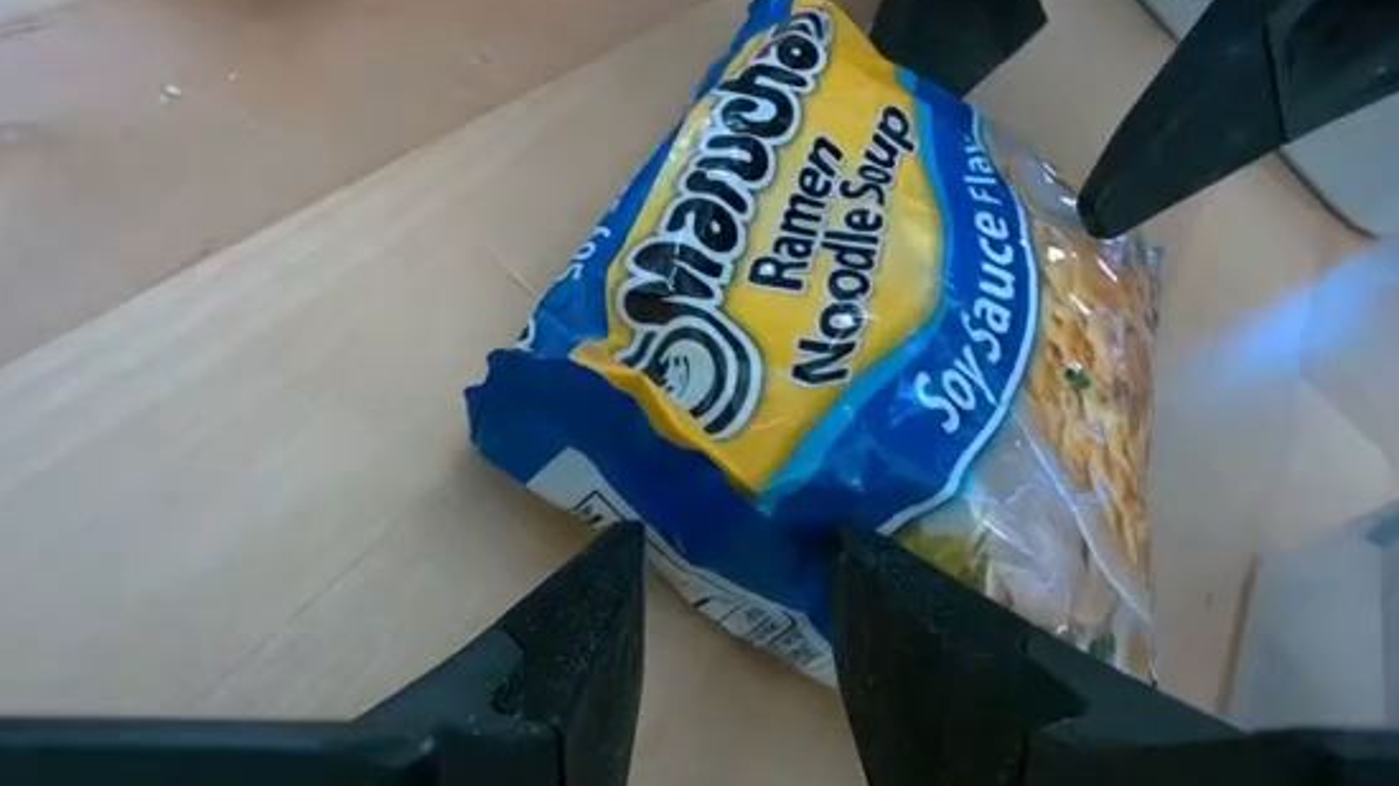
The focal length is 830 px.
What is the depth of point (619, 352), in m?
0.11
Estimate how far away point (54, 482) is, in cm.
9.8
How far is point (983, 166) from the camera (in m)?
0.16
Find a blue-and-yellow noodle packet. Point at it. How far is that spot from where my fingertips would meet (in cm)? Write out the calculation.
Where the fingertips would meet: pixel (732, 551), depth ≈ 11.0 cm
Blue-and-yellow noodle packet: pixel (833, 347), depth ≈ 12.3 cm
Forward = object depth − fingertip depth = 12.3 − 11.0 = 1.3 cm
Right of the fingertips ≈ 1.6 cm
Down from the fingertips ≈ -2.8 cm
Total distance = √(forward² + right² + down²) = √(1.3² + 1.6² + (-2.8)²) = 3.5 cm
